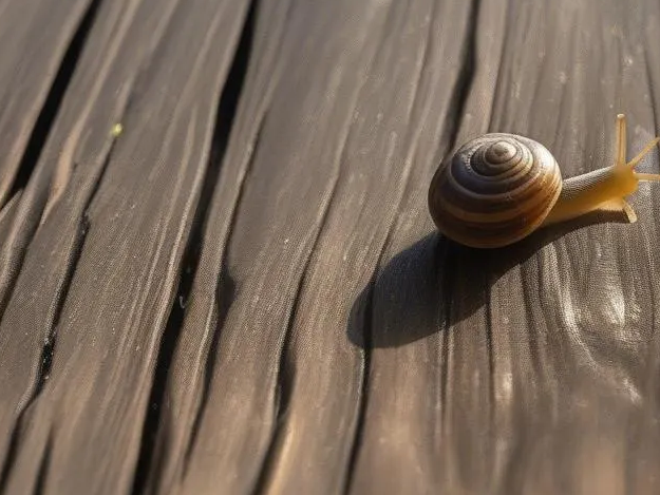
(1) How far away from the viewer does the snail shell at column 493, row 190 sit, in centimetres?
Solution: Its depth is about 18.9 cm.
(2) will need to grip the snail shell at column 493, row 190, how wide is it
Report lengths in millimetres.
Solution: 19 mm, roughly.
